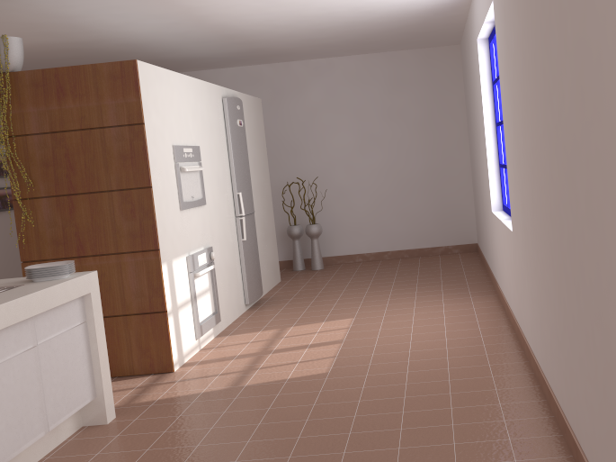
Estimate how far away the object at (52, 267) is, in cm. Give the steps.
Edge pixels: (25, 269), (74, 264)
True span: about 25.3 cm
Apparent span = sqrt((74 - 25)^2 + (269 - 264)^2) = 49 px
Focal length: about 800 px
Depth = focal length * true span / apparent span = 800 * 25.3 / 49 = 413.1 cm
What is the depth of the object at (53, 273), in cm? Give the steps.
Edge pixels: (25, 274), (75, 266)
True span: about 25.5 cm
Apparent span = sqrt((75 - 25)^2 + (274 - 266)^2) = 51 px
Depth = focal length * true span / apparent span = 800 * 25.5 / 51 = 400.0 cm
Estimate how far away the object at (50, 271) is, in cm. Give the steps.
Edge pixels: (26, 272), (75, 267)
True span: about 25.0 cm
Apparent span = sqrt((75 - 26)^2 + (272 - 267)^2) = 49 px
Depth = focal length * true span / apparent span = 800 * 25.0 / 49 = 408.2 cm
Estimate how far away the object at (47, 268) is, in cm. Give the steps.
Edge pixels: (25, 271), (75, 266)
True span: about 25.3 cm
Apparent span = sqrt((75 - 25)^2 + (271 - 266)^2) = 50 px
Depth = focal length * true span / apparent span = 800 * 25.3 / 50 = 404.8 cm
